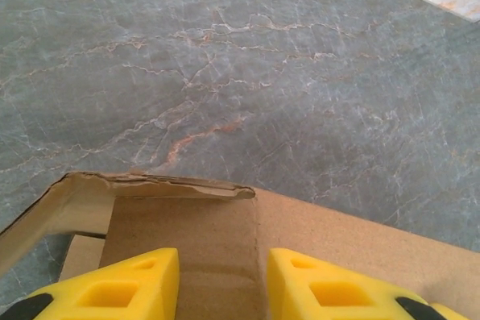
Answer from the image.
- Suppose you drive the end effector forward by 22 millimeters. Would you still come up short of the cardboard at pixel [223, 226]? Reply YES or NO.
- NO
